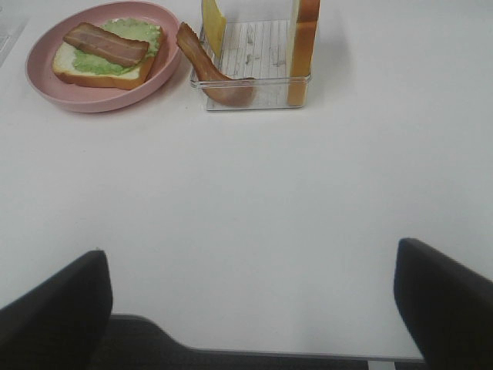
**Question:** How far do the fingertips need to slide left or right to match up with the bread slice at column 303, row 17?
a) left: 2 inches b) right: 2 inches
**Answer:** b)

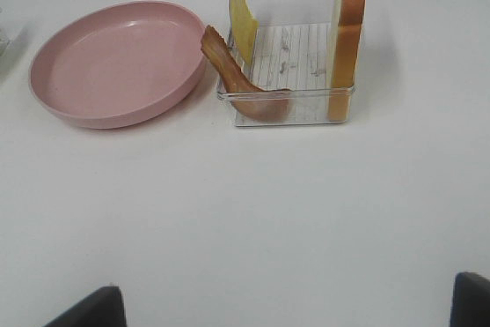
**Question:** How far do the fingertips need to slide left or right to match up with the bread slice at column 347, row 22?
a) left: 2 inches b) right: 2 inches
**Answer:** b)

